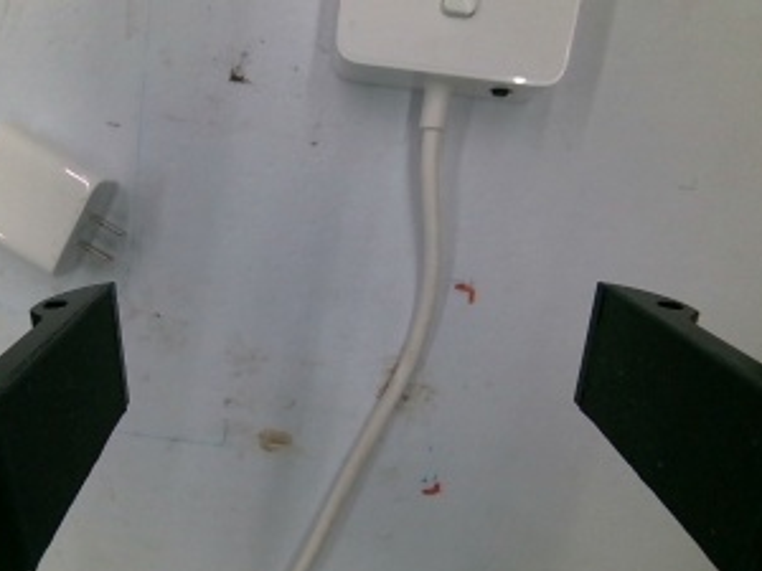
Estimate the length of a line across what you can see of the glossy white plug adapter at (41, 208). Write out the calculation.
True size ≈ 4.3 cm
Endpoints: (17, 252), (69, 161)
Size in pixels = √((69 − 17)² + (252 − 161)²) = 105 px
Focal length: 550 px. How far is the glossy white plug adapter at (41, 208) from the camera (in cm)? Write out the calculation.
Depth = focal length × true size / size in pixels = 550 × 4.3 / 105 = 22.5 cm
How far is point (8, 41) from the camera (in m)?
0.23
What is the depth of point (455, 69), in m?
0.20
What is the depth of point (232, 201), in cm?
24.1
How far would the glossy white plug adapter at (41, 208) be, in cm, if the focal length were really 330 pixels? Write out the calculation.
Depth = focal length × true size / size in pixels = 330 × 4.3 / 105 = 13.5 cm
